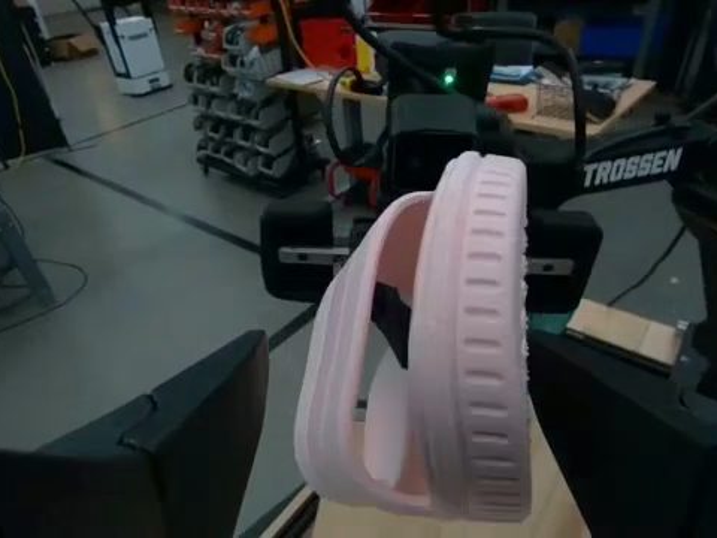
[request] Along the viewing direction, how far away is pixel [221, 36]? Answer in feet. Number only.
[reply] 9.5
[request] Along the viewing direction, how far away is pixel [669, 230]? Answer in feet. Number only.
[reply] 8.4
[request] Along the viewing direction, how far away is the slide at [435, 329]? Answer in feet. Number only.
[reply] 0.4
[request] Along the viewing direction, how far away is pixel [299, 29]? Answer in feet. Number only.
[reply] 9.0
[request] Along the viewing direction, how far away is pixel [683, 280]? Answer in feet. Number only.
[reply] 7.3
[request] Along the viewing direction, how far away is pixel [147, 220]? Answer in feet. Number only.
[reply] 10.5
[request] Say the depth of pixel [118, 287]. Answer in feet. Number only.
[reply] 8.6
[request] Checking: how far is pixel [507, 302] from my camera right now? Answer in feet. Number only.
[reply] 0.3
